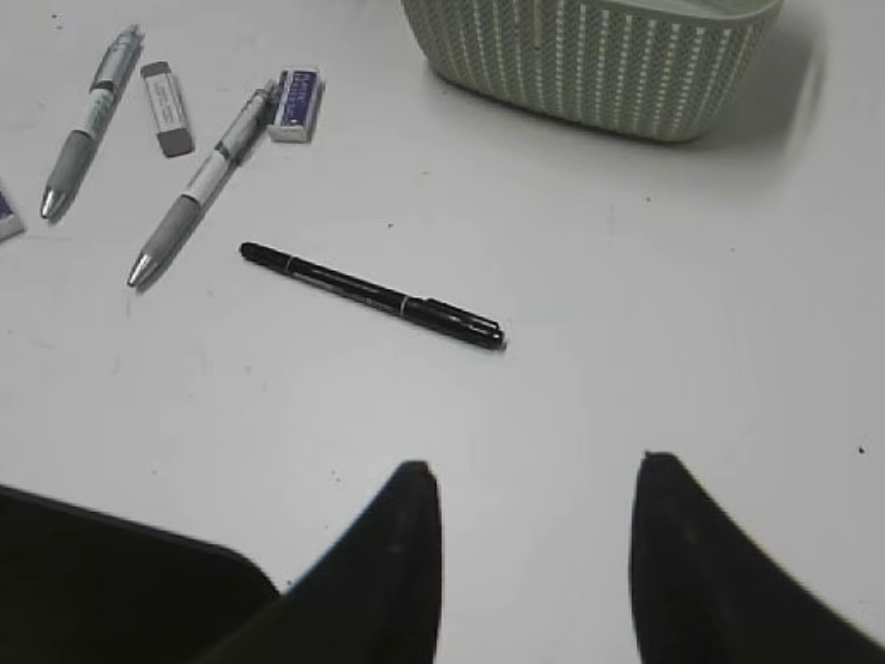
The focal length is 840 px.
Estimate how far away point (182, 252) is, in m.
0.408
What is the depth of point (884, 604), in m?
0.321
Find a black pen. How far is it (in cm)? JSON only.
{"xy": [370, 295], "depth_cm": 38.8}
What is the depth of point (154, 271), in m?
0.399
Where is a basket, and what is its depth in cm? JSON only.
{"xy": [596, 48], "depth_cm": 39.6}
